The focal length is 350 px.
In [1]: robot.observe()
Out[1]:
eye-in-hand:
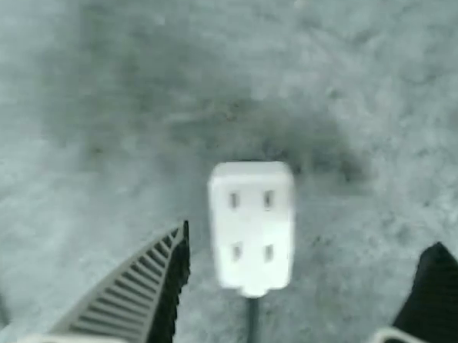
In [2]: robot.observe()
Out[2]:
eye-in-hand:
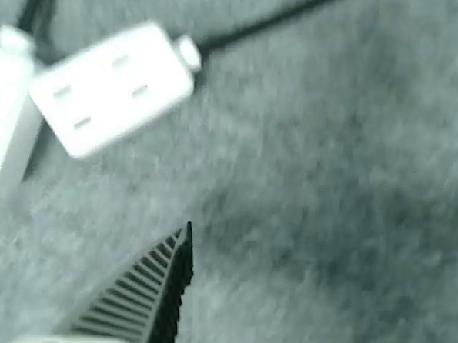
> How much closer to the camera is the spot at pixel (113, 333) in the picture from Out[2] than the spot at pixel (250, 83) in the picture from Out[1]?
58 millimeters
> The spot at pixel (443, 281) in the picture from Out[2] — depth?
150 millimeters
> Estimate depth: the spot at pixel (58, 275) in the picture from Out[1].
168 millimeters
